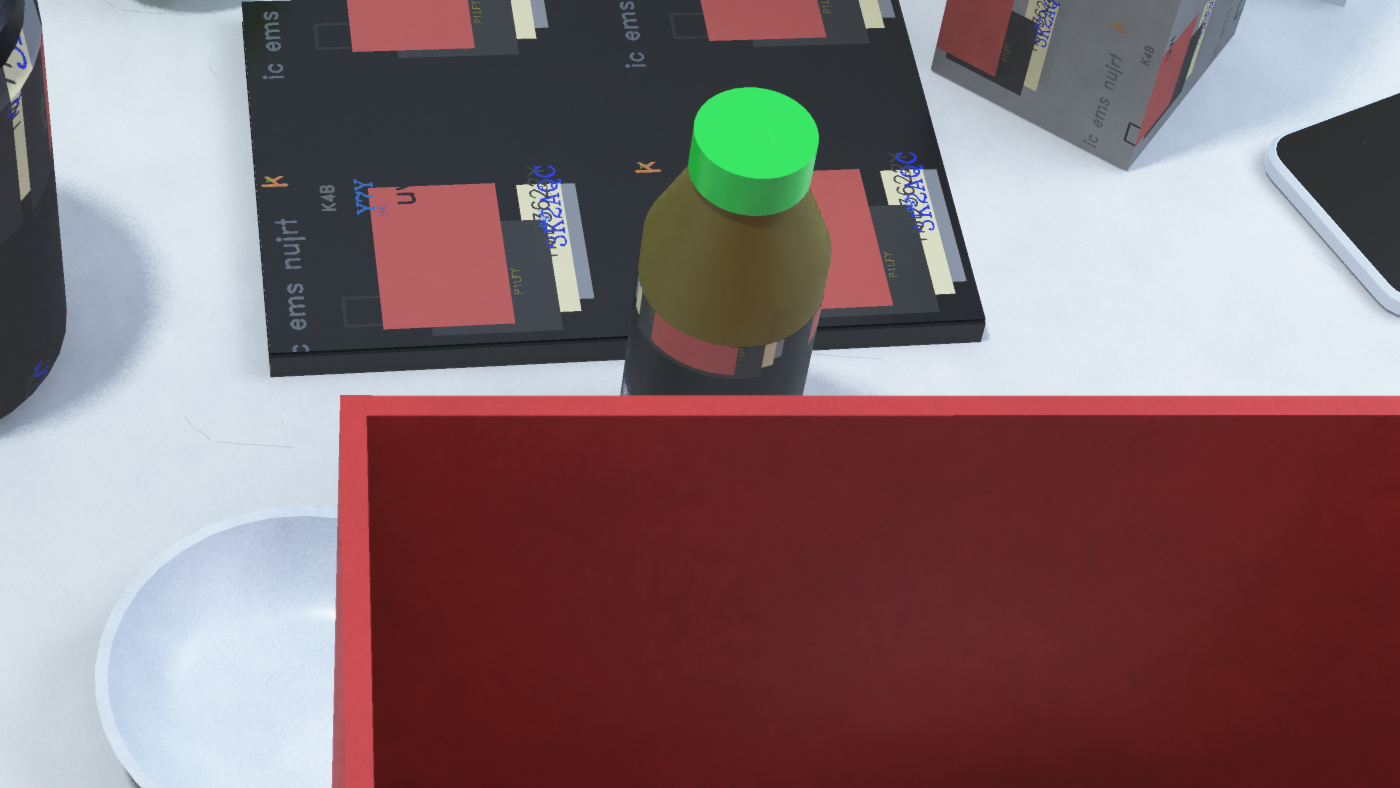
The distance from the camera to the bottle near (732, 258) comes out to 0.722 m.
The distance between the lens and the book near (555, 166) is 0.862 m.
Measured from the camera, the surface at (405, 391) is 0.816 m away.
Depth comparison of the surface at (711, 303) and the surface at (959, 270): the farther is the surface at (959, 270).
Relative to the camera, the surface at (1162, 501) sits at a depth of 0.571 m.
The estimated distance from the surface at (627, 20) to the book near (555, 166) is 0.065 m.
